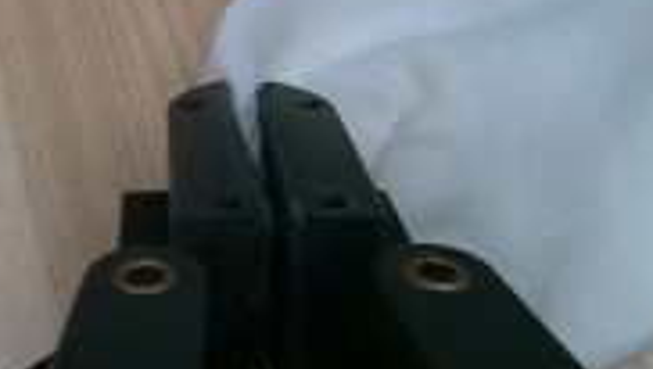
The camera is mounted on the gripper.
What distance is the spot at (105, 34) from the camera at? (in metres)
about 0.118 m
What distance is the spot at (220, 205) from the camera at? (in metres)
about 0.077 m
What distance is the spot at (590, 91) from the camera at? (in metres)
about 0.111 m
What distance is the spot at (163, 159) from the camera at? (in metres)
about 0.111 m
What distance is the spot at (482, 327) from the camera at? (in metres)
about 0.066 m
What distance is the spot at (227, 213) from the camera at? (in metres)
about 0.074 m
